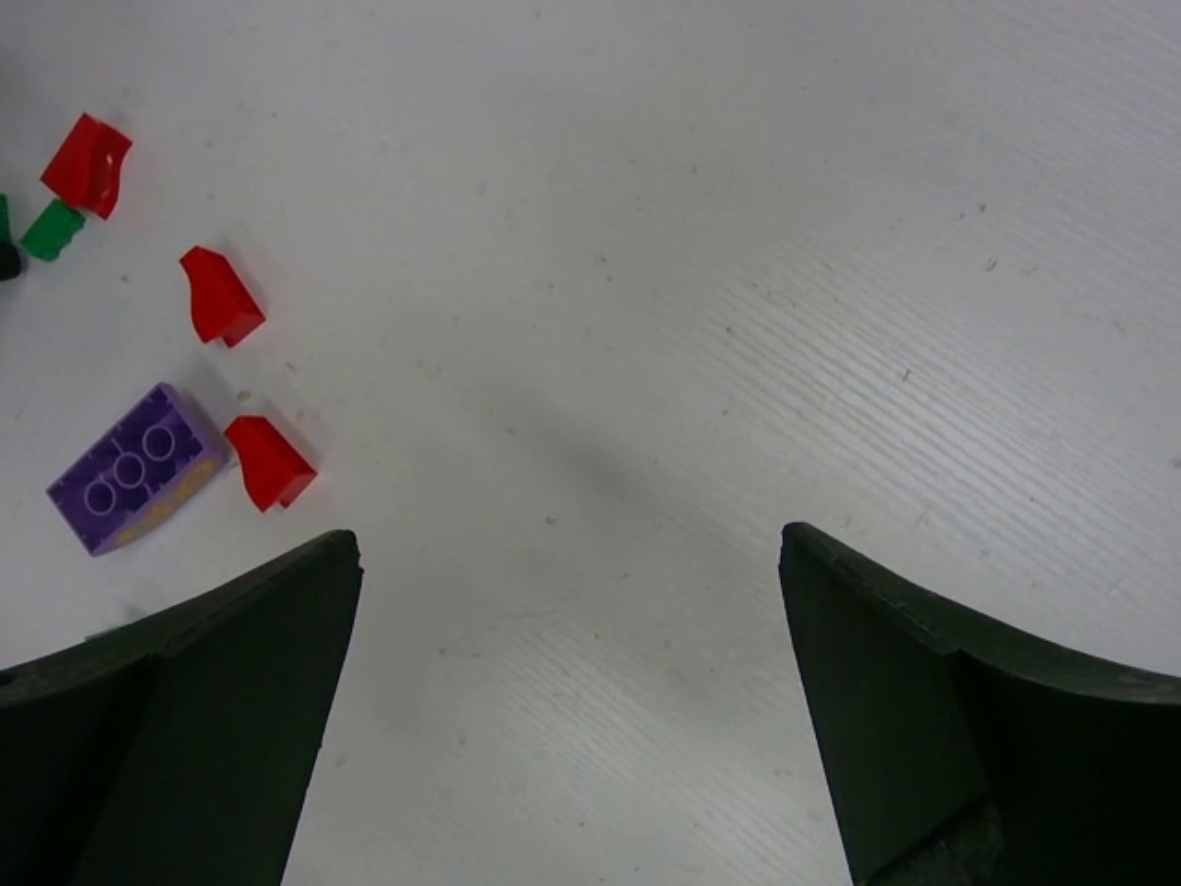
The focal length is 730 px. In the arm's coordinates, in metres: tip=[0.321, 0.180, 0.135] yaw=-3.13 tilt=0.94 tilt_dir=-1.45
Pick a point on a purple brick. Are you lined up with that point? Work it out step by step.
Purple brick: pixel (133, 467)
Where the gripper would land, going straight down: (628, 520)
Offset right in the picture ≈ -0.180 m
Offset up in the picture ≈ 0.020 m
Picture right, in the arm's axes = (cos(yaw), sin(yaw)) = (cos(-3.13), sin(-3.13)) = (-1.000, -0.012)
Picture up, in the arm's axes = (-sin(yaw), cos(yaw)) = (0.012, -1.000)
Move = offset right * picture right + offset up * picture up = -0.180 * (-1.000, -0.012) + 0.020 * (0.012, -1.000) = (0.180, -0.018) m
New position = tip + move = (0.321, 0.180) + (0.180, -0.018) = (0.501, 0.162) m
Length of the move = sqrt(0.180^2 + (-0.018)^2) = 0.181 m
Lined up (within 0.02 m)? 0.181 >= 0.02, so no
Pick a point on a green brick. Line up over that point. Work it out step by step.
Green brick: pixel (52, 229)
Where the gripper would land, going straight down: (628, 520)
Offset right in the picture ≈ -0.226 m
Offset up in the picture ≈ 0.116 m
Picture right, in the arm's axes = (cos(yaw), sin(yaw)) = (cos(-3.13), sin(-3.13)) = (-1.000, -0.012)
Picture up, in the arm's axes = (-sin(yaw), cos(yaw)) = (0.012, -1.000)
Move = offset right * picture right + offset up * picture up = -0.226 * (-1.000, -0.012) + 0.116 * (0.012, -1.000) = (0.227, -0.113) m
New position = tip + move = (0.321, 0.180) + (0.227, -0.113) = (0.548, 0.067) m
Length of the move = sqrt(0.227^2 + (-0.113)^2) = 0.254 m
Lined up already (within 0.02 m)? 0.254 >= 0.02, so no
